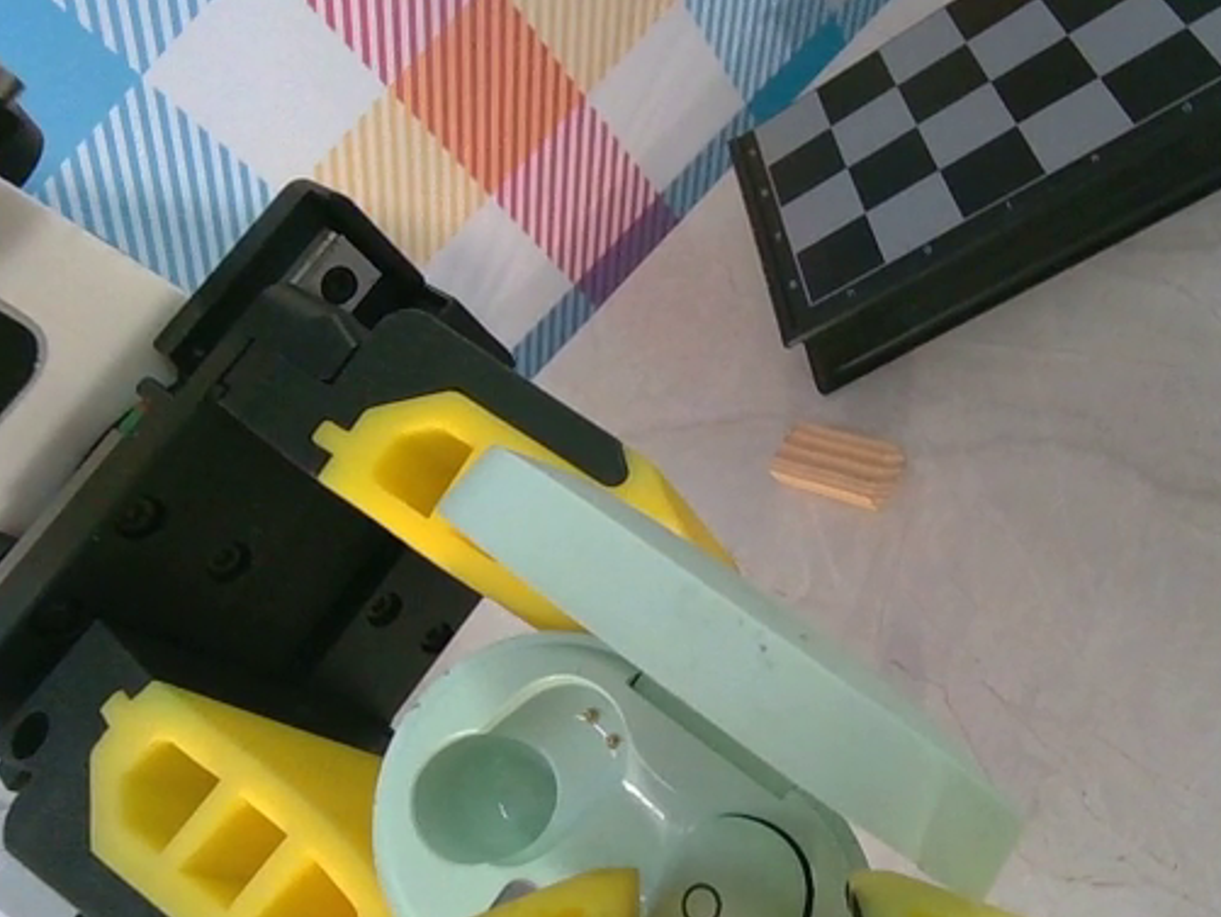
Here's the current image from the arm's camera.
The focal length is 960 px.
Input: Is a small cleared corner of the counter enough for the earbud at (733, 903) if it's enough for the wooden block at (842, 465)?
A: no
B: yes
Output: B
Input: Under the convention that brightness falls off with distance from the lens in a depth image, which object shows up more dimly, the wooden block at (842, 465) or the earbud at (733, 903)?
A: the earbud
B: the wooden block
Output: B
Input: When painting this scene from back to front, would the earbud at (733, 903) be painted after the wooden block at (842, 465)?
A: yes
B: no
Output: A
